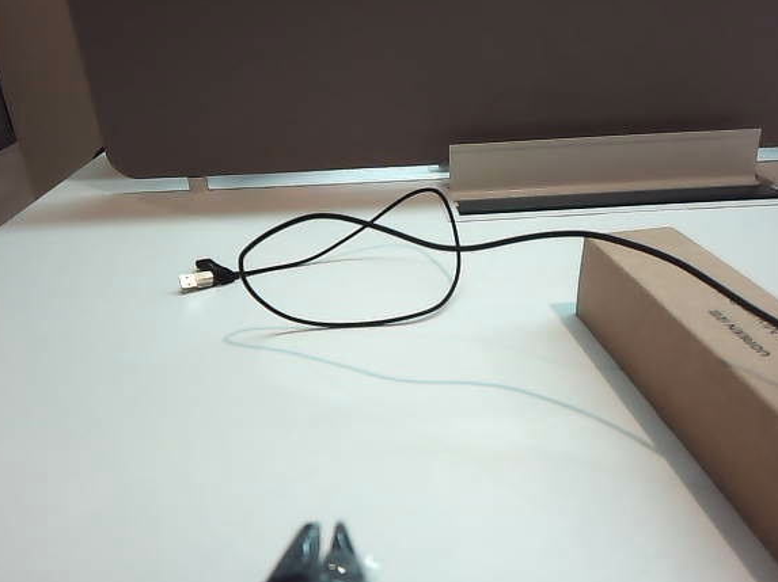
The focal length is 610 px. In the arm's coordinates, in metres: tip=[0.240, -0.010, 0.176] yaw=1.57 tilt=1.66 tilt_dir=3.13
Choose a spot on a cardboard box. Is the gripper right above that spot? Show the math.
Cardboard box: at (712, 352)
Going straight down, the gripper lands: below the image
Offset right in the image ~ 0.166 m
Offset up in the image ~ 0.199 m
Image right, in the arm's axes = (cos(yaw), sin(yaw)) = (cos(1.57), sin(1.57)) = (0.001, 1.000)
Image up, in the arm's axes = (-sin(yaw), cos(yaw)) = (-1.000, 0.001)
Move = offset right * image right + offset up * image up = 0.166 * (0.001, 1.000) + 0.199 * (-1.000, 0.001) = (-0.199, 0.166) m
Target = tip + move = (0.240, -0.010) + (-0.199, 0.166) = (0.041, 0.156) m
Distance to move = sqrt((-0.199)**2 + 0.166**2) = 0.259 m
Lined up (within 0.02 m)? 0.259 >= 0.02, so no
